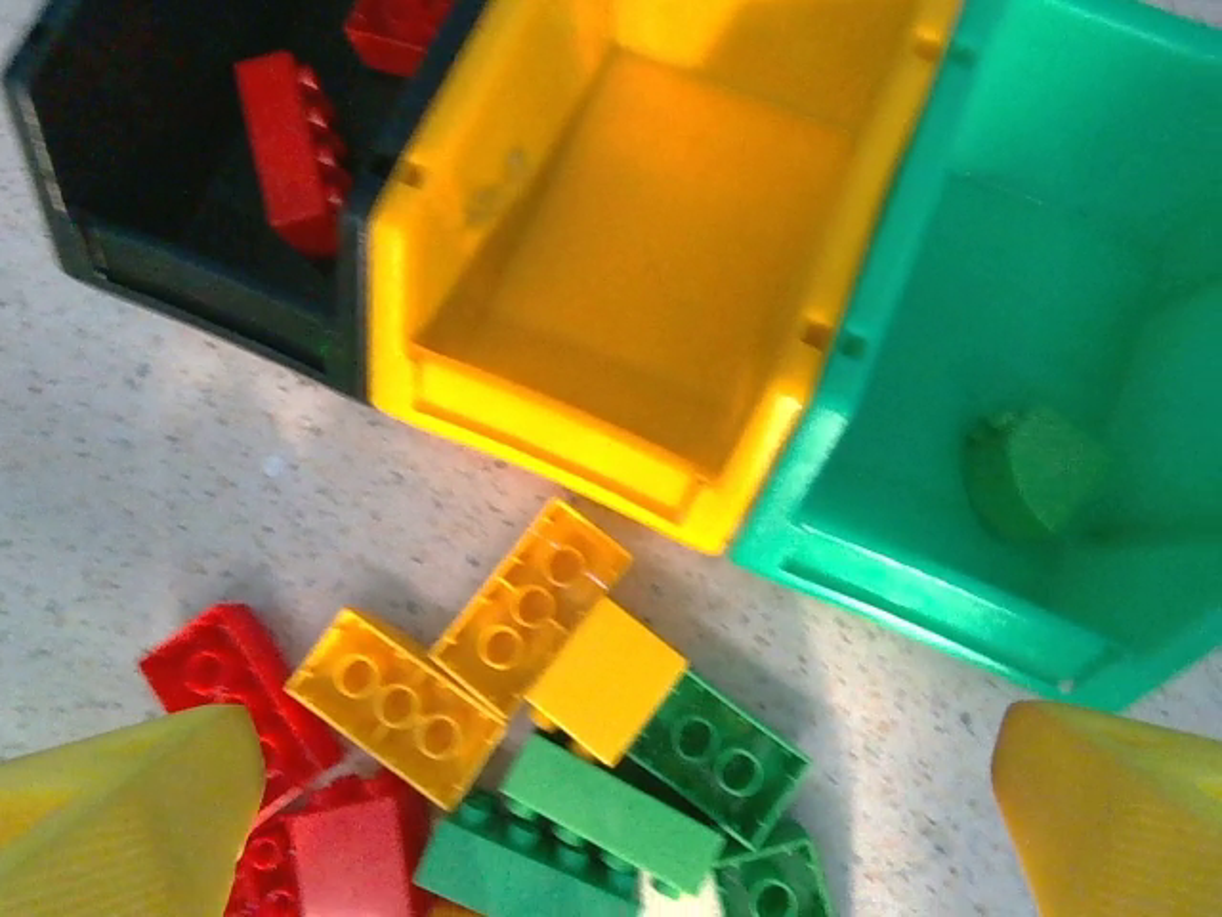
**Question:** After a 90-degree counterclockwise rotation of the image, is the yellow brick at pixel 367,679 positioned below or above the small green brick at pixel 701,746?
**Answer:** Below

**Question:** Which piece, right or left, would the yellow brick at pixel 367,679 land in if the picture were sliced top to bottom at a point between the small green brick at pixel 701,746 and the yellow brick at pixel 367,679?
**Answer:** Left

